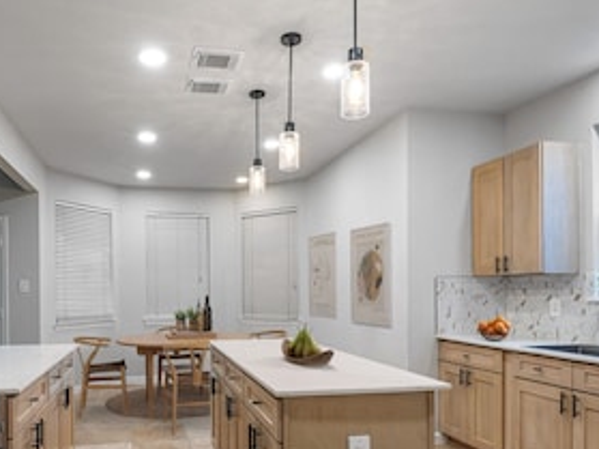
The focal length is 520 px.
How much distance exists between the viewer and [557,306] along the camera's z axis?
13.4ft

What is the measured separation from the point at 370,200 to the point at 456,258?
1.00m

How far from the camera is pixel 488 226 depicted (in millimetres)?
4363

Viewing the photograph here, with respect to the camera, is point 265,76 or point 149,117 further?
point 149,117

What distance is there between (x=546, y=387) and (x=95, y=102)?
3702 millimetres

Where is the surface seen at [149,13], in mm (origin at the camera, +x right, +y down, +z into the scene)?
(-819, -1081, 2836)

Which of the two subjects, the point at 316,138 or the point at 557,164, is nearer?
the point at 557,164

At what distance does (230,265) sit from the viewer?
7.20 meters

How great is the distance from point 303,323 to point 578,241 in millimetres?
3279

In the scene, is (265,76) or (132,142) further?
(132,142)

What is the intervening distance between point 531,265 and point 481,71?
137cm

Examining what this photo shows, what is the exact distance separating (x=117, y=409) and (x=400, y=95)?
13.1 feet

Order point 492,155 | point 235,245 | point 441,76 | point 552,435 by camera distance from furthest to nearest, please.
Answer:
1. point 235,245
2. point 492,155
3. point 441,76
4. point 552,435

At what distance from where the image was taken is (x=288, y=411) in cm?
191

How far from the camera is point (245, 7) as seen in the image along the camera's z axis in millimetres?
2841

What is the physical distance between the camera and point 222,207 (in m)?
7.25

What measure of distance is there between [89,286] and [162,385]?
61.0 inches

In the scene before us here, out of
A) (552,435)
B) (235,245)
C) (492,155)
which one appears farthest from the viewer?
(235,245)

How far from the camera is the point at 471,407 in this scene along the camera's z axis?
3.93 meters

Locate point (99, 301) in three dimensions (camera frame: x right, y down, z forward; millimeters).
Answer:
(-2578, 999, 6279)

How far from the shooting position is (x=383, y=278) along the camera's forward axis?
186 inches

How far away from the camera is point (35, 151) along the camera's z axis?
516 cm

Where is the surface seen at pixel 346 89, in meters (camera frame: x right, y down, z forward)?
(0.16, -0.51, 2.19)
